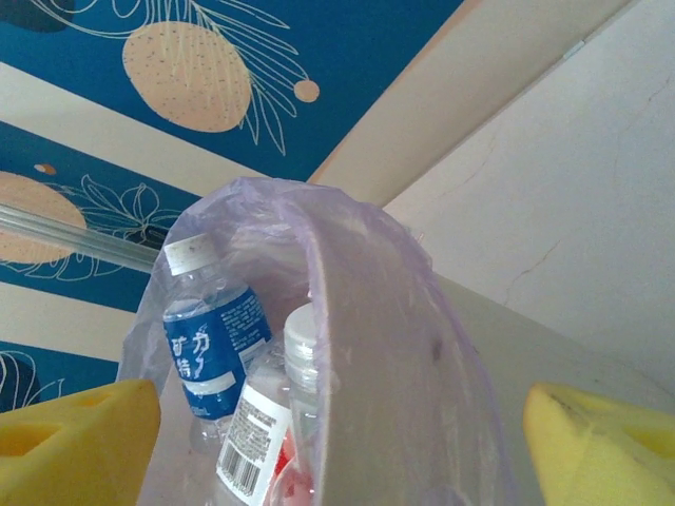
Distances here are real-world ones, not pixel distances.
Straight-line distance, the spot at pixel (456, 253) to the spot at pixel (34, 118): 65.2 cm.
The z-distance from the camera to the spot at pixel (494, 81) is 53.2 cm.
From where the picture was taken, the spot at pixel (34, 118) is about 62.5 cm away.
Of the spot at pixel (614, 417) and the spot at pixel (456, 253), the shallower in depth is the spot at pixel (614, 417).
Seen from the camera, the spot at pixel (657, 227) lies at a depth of 32.7 cm.
